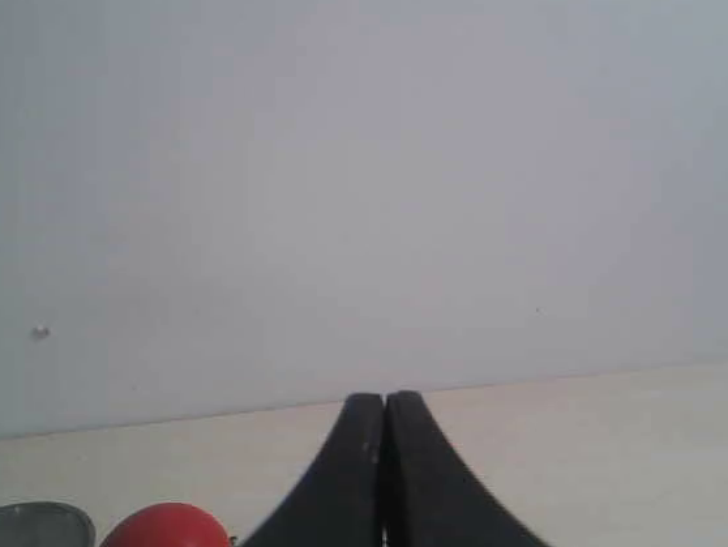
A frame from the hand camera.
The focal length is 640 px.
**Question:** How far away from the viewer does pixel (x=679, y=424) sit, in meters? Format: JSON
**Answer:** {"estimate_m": 0.566}

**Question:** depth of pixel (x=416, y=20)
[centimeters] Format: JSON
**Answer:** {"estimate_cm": 56.8}

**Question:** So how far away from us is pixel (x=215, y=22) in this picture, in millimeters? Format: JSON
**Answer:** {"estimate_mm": 583}

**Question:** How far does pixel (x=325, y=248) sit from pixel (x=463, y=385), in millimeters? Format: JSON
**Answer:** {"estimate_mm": 211}

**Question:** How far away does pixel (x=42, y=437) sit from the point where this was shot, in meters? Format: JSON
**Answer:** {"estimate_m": 0.751}

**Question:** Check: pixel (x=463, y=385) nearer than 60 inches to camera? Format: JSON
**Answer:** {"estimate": true}

